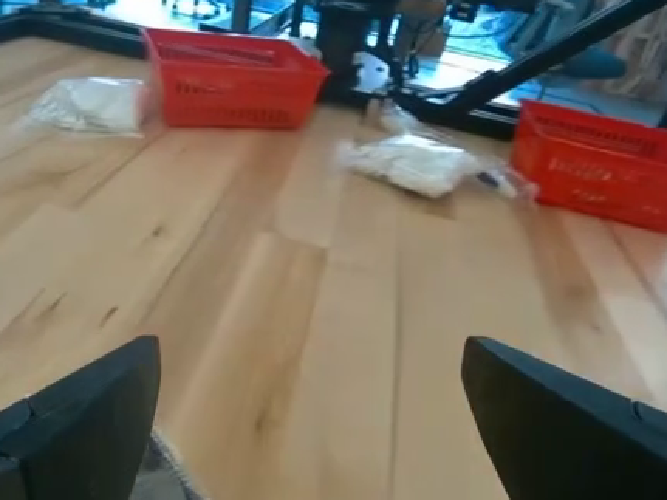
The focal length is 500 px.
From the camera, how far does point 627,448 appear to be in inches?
2.62

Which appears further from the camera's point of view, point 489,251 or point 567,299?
point 489,251

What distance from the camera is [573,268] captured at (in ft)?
1.201

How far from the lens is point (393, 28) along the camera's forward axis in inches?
21.71

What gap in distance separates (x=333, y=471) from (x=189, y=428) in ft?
0.192

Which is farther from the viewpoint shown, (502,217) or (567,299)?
(502,217)

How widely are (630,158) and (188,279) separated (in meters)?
0.348

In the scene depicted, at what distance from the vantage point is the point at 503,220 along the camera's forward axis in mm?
404

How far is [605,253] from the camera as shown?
0.395m

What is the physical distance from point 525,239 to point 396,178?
10.4 cm

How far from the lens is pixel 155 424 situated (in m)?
0.188

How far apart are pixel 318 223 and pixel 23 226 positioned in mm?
181

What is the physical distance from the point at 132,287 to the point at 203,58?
318 mm

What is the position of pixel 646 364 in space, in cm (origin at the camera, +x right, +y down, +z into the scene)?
(17.1, 6.3, 29.3)

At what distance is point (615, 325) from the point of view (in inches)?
12.48

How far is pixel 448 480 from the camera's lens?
7.91 inches

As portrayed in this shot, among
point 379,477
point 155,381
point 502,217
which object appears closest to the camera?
point 155,381

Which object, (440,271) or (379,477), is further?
(440,271)

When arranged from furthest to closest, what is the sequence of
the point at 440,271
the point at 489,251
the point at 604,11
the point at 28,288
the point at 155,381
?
the point at 604,11 > the point at 489,251 > the point at 440,271 > the point at 28,288 > the point at 155,381

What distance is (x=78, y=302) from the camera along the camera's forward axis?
0.759ft

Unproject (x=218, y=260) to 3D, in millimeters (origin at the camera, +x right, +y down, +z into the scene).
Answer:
(-66, 6, 283)

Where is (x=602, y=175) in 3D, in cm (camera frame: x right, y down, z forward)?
(21.2, -5.8, 42.4)

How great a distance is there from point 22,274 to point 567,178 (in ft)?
1.320
